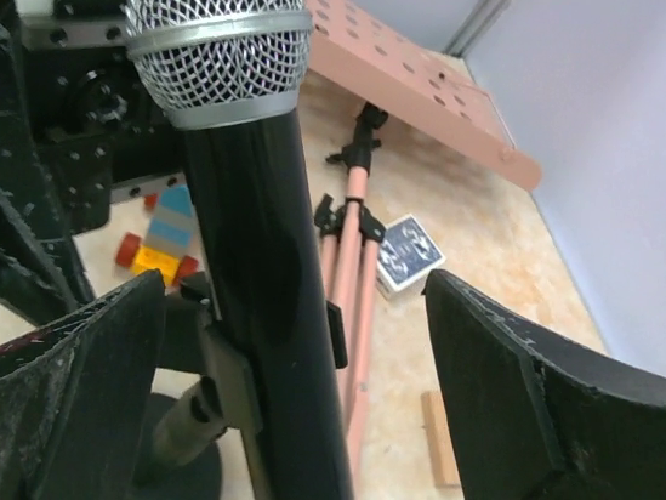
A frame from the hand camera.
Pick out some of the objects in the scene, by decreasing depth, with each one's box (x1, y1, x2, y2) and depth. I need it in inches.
small white box: [377, 215, 445, 299], 21.3 in
colorful toy car: [115, 184, 199, 286], 15.5 in

